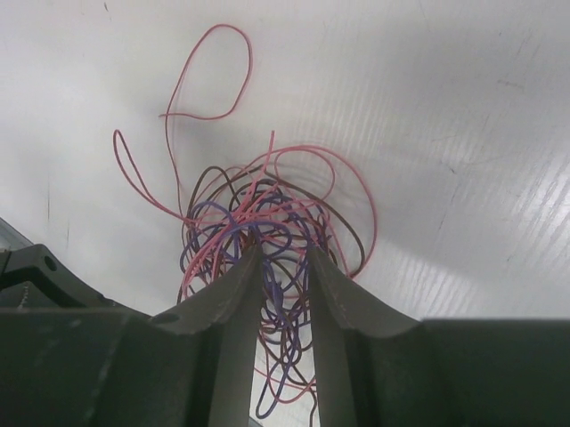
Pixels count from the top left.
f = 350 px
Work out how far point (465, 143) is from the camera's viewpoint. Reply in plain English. That's 174 mm.
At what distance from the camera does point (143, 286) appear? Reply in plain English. That's 316 mm.
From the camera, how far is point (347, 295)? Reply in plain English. About 91 mm.
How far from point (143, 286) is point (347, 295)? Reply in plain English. 273 mm
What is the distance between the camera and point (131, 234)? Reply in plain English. About 314 mm.
